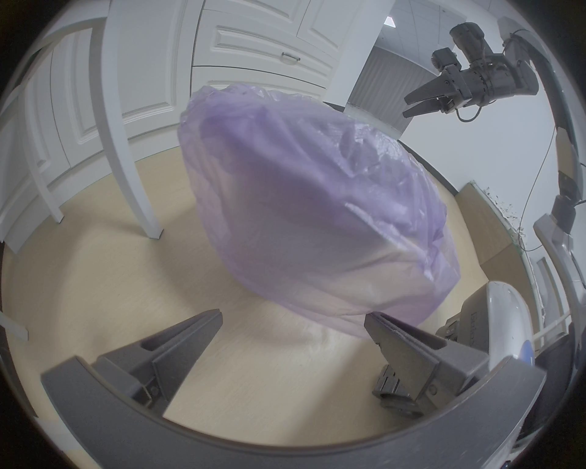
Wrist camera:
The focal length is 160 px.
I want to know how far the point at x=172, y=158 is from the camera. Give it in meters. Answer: 0.399 m.
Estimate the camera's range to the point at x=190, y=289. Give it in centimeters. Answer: 22.4 cm.
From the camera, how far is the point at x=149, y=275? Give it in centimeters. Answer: 20.9 cm.
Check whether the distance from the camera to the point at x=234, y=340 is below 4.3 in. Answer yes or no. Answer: No.
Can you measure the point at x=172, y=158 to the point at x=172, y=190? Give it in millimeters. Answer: 175 mm.
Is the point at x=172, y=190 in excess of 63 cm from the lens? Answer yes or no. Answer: No.
